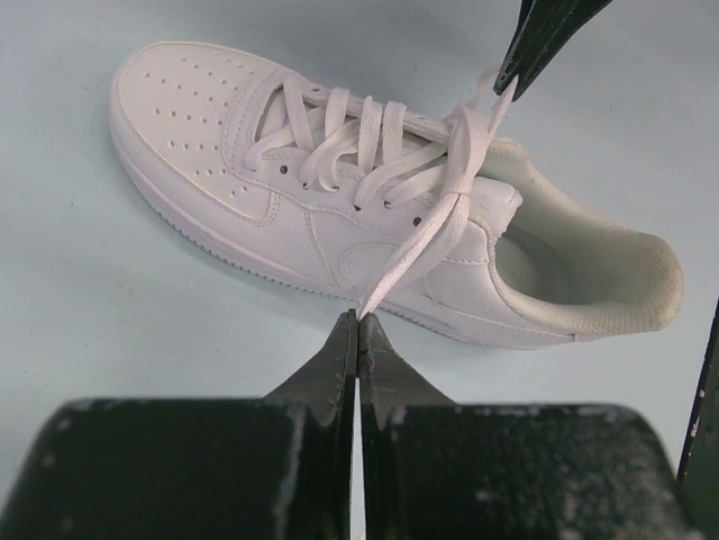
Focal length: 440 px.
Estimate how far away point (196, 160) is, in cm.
20.4
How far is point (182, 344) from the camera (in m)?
0.243
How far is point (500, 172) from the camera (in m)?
0.191
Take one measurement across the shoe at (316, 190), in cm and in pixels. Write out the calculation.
True size ≈ 25.8 cm
Edges: (123, 164), (654, 236)
Apparent size = √((654 − 123)² + (236 − 164)²) = 536 px
